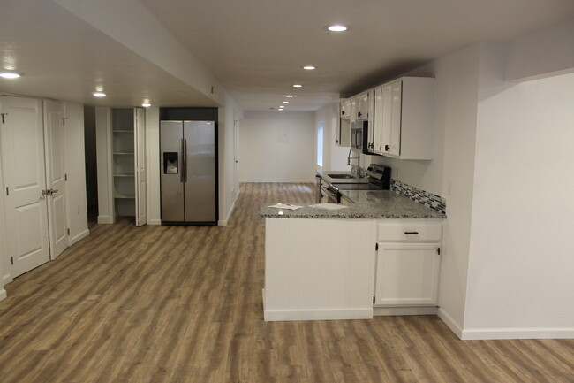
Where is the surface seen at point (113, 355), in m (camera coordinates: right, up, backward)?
(-1.23, -1.16, -3.21)

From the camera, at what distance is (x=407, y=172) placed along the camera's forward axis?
16.0 feet

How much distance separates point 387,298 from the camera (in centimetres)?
388

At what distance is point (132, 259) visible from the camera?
223 inches

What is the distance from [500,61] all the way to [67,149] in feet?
17.5

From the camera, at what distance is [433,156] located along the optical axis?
13.4ft

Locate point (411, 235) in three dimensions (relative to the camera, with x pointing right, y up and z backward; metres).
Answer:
(1.05, -0.37, -3.82)

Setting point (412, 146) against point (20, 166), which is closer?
point (412, 146)

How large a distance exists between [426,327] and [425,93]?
2.01m

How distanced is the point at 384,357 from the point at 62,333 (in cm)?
248

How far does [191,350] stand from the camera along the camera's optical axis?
10.8ft

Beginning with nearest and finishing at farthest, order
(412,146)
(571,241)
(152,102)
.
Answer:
1. (571,241)
2. (412,146)
3. (152,102)

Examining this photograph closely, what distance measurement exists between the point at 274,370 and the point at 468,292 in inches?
62.8

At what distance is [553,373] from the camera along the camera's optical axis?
3.00m

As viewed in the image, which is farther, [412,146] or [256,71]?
[256,71]

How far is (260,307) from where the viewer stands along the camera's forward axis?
4.13 meters

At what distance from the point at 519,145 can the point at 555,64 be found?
755mm

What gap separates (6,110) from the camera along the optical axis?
184 inches

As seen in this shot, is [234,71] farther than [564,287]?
Yes

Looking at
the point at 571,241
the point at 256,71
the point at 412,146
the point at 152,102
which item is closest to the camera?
the point at 571,241

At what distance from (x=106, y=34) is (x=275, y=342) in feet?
8.04

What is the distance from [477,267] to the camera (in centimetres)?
345

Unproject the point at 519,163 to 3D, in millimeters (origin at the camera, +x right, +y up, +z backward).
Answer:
(1725, 209, -3359)
